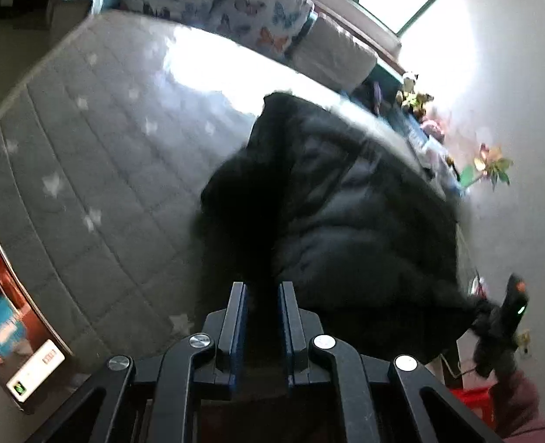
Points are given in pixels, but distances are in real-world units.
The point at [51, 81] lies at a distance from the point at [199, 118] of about 27.6 centimeters.
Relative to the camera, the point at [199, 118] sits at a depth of 40.2 centimeters.
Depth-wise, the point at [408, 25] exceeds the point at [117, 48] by 181.5 centimeters.
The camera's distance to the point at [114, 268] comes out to 23.7 centimeters.
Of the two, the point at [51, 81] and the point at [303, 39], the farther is the point at [303, 39].
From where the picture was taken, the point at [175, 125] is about 37.2 centimeters away.
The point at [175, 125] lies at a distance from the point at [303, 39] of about 173.8 centimeters.
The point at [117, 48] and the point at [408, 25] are 322.0 centimeters apart.
